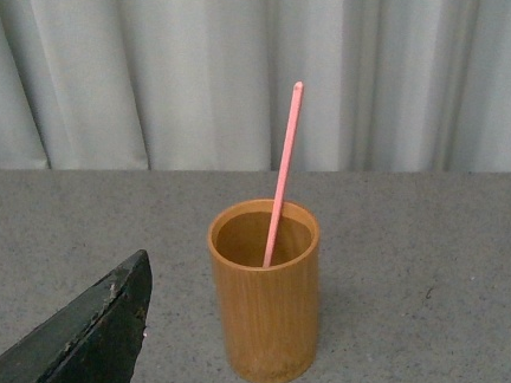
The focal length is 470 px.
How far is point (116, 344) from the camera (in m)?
0.08
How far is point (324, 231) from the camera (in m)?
0.55
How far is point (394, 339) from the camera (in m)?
0.42
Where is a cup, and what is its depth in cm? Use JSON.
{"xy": [269, 305], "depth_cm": 33.0}
